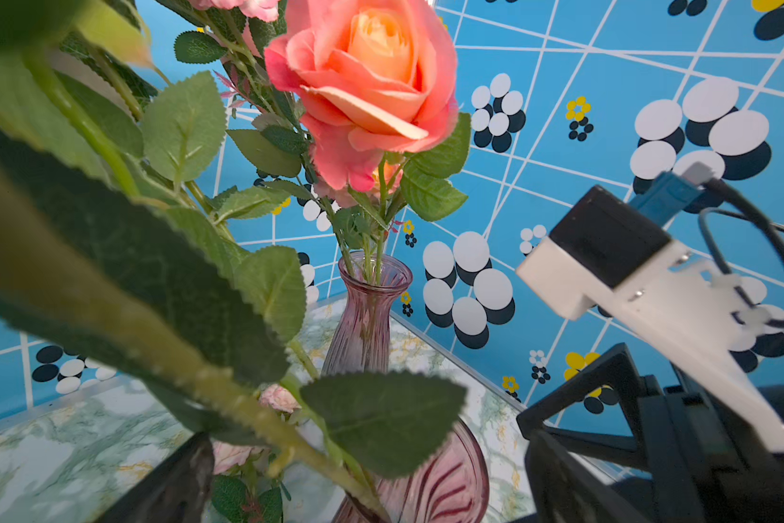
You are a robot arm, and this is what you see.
Operator: If this photo were rotated 180 degrees, which would then sit nearer the bottom edge, the purple vase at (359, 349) or the pink rose at (365, 56)?
Robot: The pink rose.
Operator: Rejecting the object shown higher in the frame, which of the pink rose at (365, 56) or the purple vase would be chosen?
Robot: The purple vase.
Operator: If a depth map placed the purple vase at the distance where the pink rose at (365, 56) really is, would the mapped distance for the purple vase be too high or too low?
Robot: Too low.
